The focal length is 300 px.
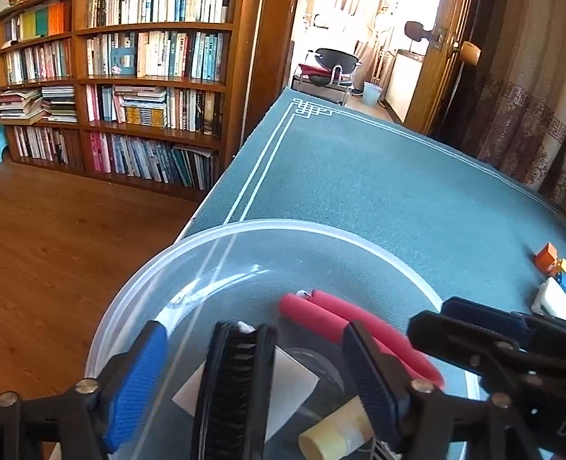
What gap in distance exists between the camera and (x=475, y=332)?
0.317 ft

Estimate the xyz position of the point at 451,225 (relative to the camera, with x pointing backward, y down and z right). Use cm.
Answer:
(-31.7, -0.8, 20.2)

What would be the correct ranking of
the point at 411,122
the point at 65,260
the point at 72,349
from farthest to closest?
the point at 65,260 > the point at 72,349 > the point at 411,122

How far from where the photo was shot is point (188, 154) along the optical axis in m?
1.273

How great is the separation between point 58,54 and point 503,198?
70.98 inches

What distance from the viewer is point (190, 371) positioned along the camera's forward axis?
14.9cm

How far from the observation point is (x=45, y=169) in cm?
136.0

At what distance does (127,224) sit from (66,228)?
302 mm

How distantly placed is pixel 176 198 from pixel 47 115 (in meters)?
0.937

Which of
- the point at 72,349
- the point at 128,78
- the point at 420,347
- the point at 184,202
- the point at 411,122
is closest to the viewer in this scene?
the point at 420,347

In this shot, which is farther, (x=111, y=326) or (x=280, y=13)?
(x=280, y=13)

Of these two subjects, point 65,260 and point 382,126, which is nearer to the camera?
point 382,126

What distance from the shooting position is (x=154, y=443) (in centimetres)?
11.2

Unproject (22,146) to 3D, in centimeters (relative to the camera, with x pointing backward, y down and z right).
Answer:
(-132.2, -57.8, -165.3)

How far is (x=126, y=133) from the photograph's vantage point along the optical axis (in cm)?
120.8

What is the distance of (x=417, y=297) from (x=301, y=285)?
0.084 m

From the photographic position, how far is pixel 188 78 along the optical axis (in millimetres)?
1063

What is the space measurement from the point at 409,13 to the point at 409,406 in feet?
14.224

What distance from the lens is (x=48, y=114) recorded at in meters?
1.181

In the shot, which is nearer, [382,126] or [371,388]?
[371,388]

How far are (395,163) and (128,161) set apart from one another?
52.91 inches

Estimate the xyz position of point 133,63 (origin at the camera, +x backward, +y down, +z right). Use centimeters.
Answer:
(-102.7, -73.1, -61.8)

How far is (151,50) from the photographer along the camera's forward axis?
989mm
